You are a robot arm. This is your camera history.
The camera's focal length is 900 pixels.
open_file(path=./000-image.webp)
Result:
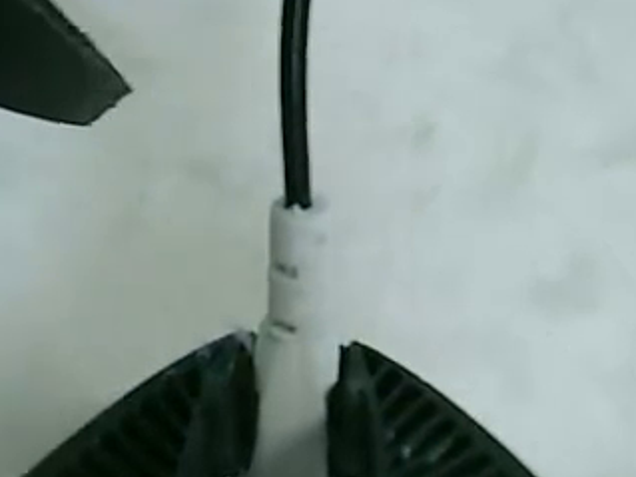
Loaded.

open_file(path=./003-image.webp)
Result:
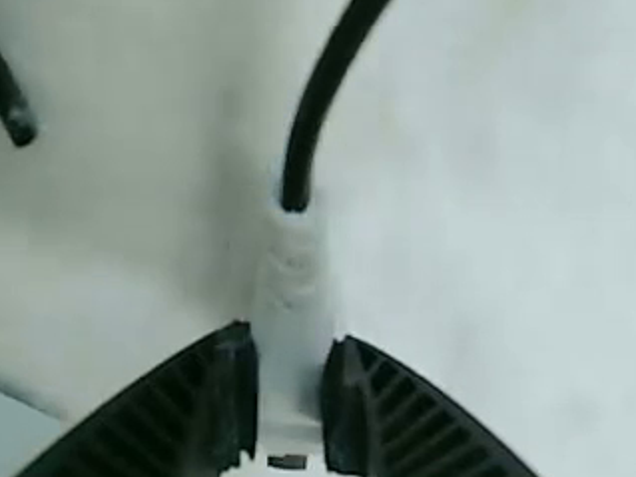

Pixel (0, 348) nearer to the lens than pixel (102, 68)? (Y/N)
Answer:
N
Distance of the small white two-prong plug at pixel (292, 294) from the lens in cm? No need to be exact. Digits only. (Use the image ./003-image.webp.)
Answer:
12
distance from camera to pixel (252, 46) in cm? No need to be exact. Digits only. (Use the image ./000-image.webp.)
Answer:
21
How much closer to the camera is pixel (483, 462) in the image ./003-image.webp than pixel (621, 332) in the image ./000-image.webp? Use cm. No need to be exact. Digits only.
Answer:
8
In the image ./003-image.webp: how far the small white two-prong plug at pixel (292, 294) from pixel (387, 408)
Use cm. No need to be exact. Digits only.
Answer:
2
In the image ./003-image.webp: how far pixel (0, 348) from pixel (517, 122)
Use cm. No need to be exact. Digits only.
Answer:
8
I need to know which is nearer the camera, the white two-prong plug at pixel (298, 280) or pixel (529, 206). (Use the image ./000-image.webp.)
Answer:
white two-prong plug at pixel (298, 280)
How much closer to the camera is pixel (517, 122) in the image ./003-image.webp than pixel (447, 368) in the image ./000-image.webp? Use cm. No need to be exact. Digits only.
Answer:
7
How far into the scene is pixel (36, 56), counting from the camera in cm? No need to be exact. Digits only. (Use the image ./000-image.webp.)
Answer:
13
